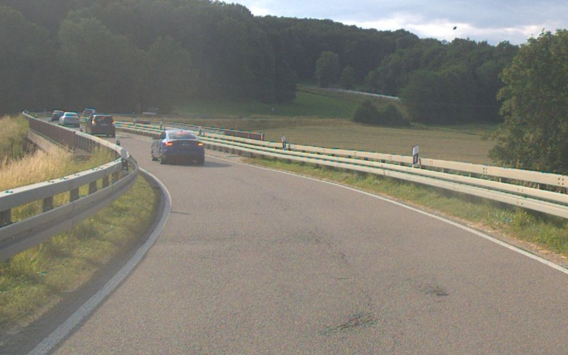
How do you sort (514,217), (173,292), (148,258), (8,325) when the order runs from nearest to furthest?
(8,325), (173,292), (148,258), (514,217)

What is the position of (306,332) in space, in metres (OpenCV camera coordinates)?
(0.18, 1.17, 7.53)

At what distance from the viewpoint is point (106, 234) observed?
47.2ft

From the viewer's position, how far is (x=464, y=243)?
13141 millimetres

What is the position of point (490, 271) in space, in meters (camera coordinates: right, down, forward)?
(2.31, 1.01, 10.38)

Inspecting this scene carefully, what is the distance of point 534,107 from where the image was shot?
56.9 metres

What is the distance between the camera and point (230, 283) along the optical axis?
1004 cm

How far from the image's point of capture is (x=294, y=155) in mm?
36362

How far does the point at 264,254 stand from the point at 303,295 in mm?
3224

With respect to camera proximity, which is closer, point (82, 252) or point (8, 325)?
point (8, 325)

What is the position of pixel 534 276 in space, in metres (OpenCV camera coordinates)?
(2.69, 1.02, 9.95)

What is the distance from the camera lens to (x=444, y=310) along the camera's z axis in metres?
8.23

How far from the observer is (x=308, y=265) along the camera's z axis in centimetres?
1129

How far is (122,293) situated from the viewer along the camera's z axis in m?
9.75

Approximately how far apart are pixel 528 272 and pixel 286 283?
2670 millimetres

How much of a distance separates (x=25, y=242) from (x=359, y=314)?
3.67 m

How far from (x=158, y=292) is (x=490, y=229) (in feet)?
22.5

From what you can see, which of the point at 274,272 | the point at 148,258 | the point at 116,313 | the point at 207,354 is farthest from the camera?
the point at 148,258

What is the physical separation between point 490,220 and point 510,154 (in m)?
39.9

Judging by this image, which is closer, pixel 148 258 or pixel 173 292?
pixel 173 292

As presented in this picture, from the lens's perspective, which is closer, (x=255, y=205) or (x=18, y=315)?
(x=18, y=315)

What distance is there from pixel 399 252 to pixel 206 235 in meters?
3.93

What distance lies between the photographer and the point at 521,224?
14.4 metres
